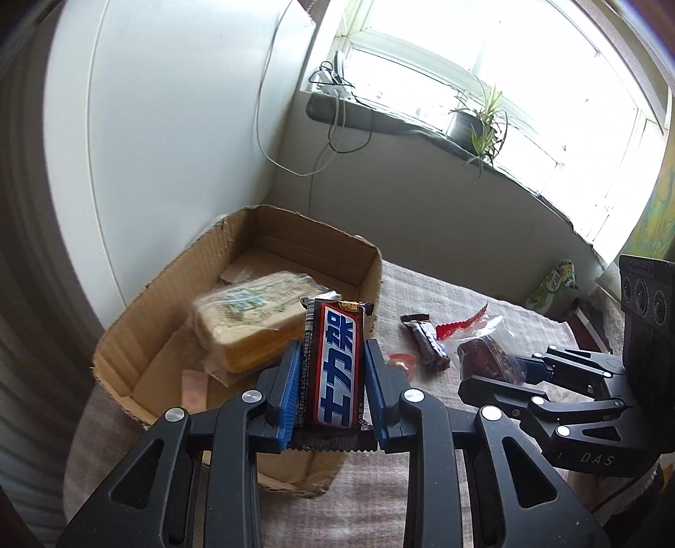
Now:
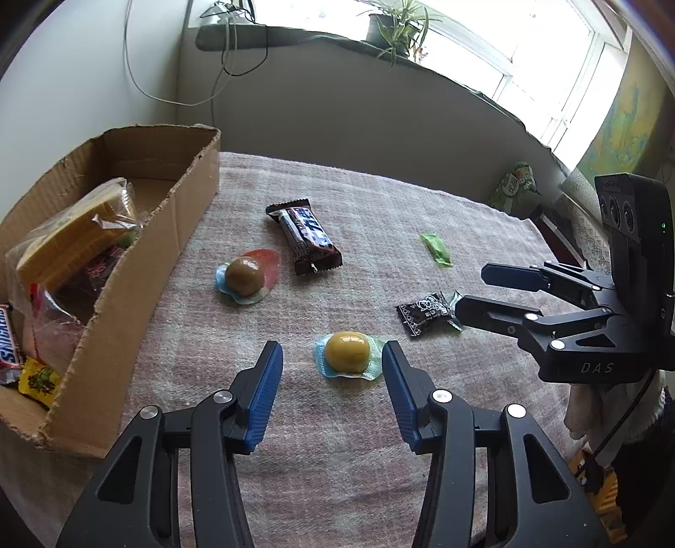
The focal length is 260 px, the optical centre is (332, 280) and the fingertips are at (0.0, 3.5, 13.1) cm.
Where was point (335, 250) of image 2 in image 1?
[448, 358]
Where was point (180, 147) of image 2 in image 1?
[336, 249]
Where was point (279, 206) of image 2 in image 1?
[410, 317]
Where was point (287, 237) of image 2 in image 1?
[419, 344]
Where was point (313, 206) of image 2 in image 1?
[429, 319]
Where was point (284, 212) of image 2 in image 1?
[417, 325]
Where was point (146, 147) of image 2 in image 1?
[297, 234]
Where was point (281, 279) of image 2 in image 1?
[415, 375]
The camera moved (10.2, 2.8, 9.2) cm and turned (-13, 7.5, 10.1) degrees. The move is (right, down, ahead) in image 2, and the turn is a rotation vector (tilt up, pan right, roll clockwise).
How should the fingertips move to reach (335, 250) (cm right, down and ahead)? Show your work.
Match in image 1: (448, 358)
Lens distortion: too large to triangulate
Estimated depth ≈ 19.8 cm
Right of the camera = (x - centre x) × depth / focal length = (335 - 332) × 19.8 / 260 = 0.2 cm
Down from the camera = (y - centre y) × depth / focal length = (250 - 280) × 19.8 / 260 = -2.3 cm
Offset = (right, down, depth) - fingertips = (0.2, -2.3, 19.8) - (0.0, 3.5, 13.1) = (0.2, -5.8, 6.7) cm
Between the fingers? no
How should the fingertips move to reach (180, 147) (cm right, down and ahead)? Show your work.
Match in image 1: (336, 249)
Lens distortion: too large to triangulate
Estimated depth ≈ 19.6 cm
Right of the camera ≈ -14.8 cm
Down from the camera ≈ -12.9 cm
Offset = (right, down, depth) - fingertips = (-14.8, -12.9, 19.6) - (0.0, 3.5, 13.1) = (-14.8, -16.4, 6.5) cm
Between the fingers? no
